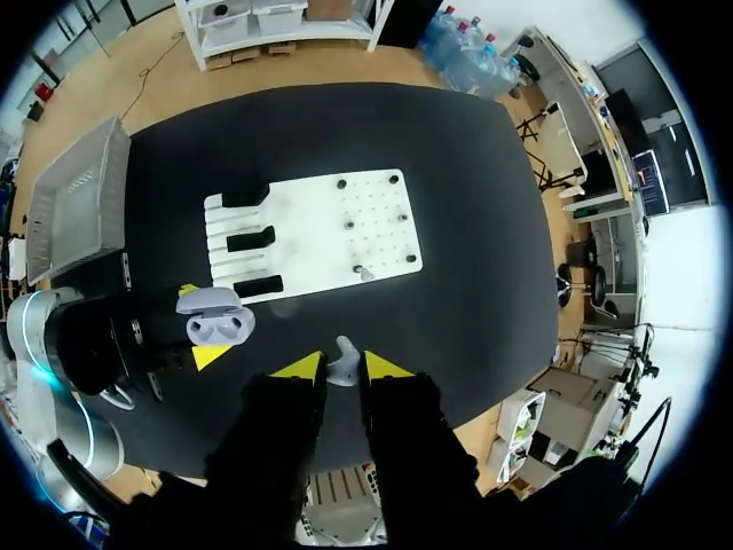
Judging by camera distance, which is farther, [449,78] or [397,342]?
[449,78]

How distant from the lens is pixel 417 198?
14.03 inches

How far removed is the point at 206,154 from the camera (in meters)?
0.295

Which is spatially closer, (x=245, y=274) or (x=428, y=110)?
(x=245, y=274)

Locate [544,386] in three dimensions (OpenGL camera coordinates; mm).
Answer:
(1348, -835, -1132)

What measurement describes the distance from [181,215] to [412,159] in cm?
36.9

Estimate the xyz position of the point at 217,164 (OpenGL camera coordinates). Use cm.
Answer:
(-20.1, 15.4, -29.8)

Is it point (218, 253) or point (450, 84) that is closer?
point (218, 253)

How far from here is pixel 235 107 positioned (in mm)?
304

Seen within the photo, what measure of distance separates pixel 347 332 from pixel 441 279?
166mm

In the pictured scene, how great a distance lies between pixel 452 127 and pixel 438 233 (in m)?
0.223

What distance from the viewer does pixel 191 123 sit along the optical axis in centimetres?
28.8

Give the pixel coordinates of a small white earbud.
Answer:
(340, 361)

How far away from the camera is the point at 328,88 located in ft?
1.099

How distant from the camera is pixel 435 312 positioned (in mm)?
356

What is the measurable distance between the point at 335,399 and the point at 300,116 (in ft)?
1.440

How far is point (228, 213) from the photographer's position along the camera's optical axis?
29.5 centimetres

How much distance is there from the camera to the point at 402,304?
346 millimetres
